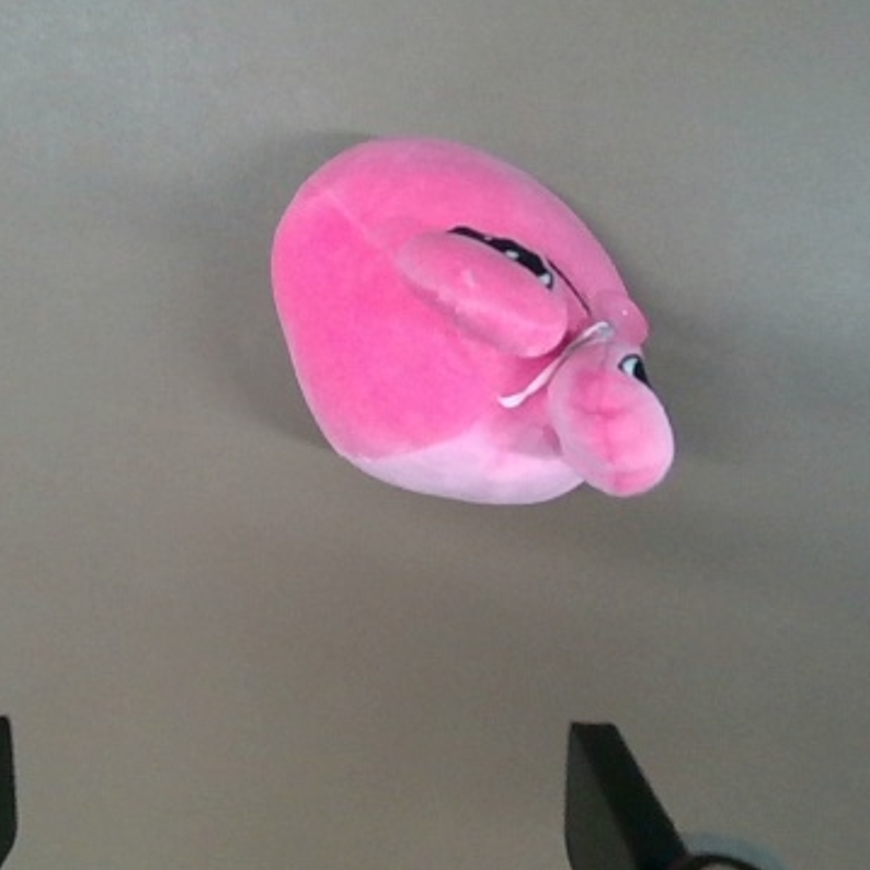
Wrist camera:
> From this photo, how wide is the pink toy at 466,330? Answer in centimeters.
About 14.1 centimeters.
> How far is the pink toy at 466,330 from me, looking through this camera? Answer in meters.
About 0.313 meters.
